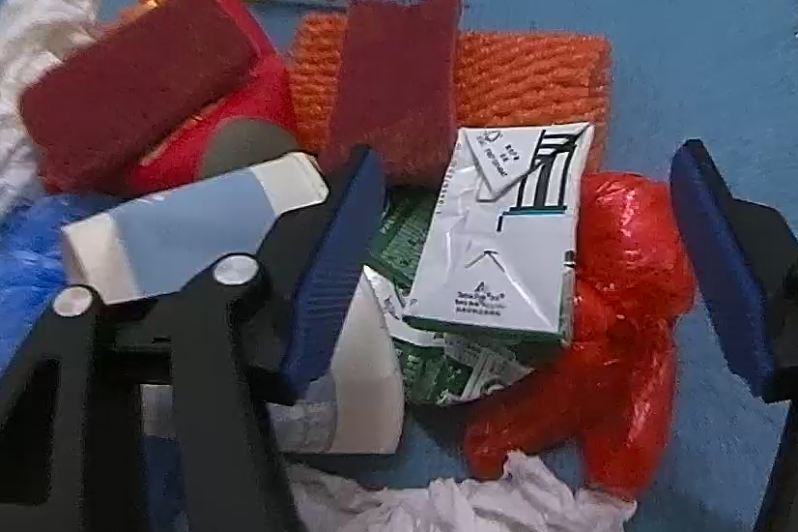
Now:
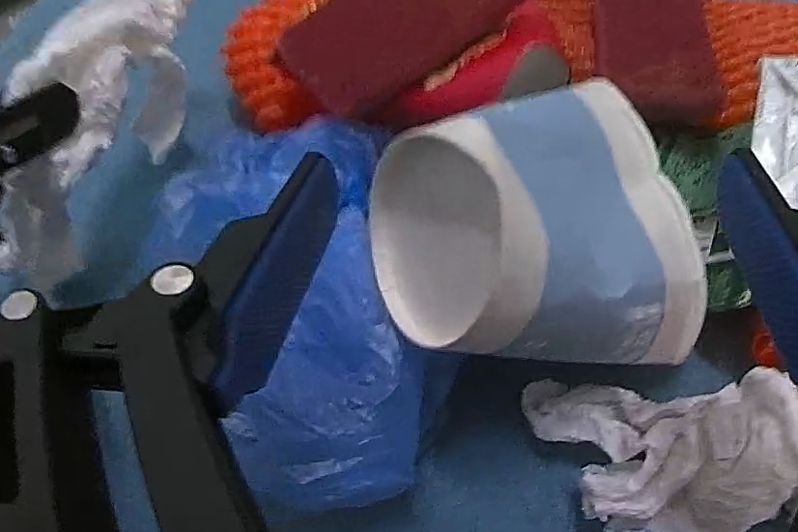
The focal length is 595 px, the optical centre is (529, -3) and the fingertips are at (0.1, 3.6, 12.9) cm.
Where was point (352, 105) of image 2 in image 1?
[73, 182]
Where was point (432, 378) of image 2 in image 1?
[156, 464]
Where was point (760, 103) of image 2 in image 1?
[446, 185]
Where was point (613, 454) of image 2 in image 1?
out of view
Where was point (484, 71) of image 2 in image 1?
[191, 146]
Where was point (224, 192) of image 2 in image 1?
out of view
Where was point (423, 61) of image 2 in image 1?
[141, 135]
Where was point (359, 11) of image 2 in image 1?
[85, 85]
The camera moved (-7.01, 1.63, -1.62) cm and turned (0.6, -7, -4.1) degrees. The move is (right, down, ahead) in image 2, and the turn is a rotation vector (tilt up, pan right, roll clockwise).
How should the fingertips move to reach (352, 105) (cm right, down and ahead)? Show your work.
Match in image 1: (73, 182)
Lens distortion: too large to triangulate
Estimated depth ≈ 15.8 cm
Right of the camera ≈ -4.9 cm
Down from the camera ≈ 3.0 cm
Offset = (right, down, depth) - fingertips = (-4.9, 3.0, 15.8) - (0.1, 3.6, 12.9) = (-5.0, -0.6, 2.9) cm
Is that point where the fingertips would close? no
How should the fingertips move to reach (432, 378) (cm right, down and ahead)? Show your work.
Match in image 1: (156, 464)
Lens distortion: too large to triangulate
Estimated depth ≈ 12.0 cm
Right of the camera ≈ -2.3 cm
Down from the camera ≈ 9.1 cm
Offset = (right, down, depth) - fingertips = (-2.3, 9.1, 12.0) - (0.1, 3.6, 12.9) = (-2.4, 5.5, -0.9) cm
Is that point where the fingertips would close? no
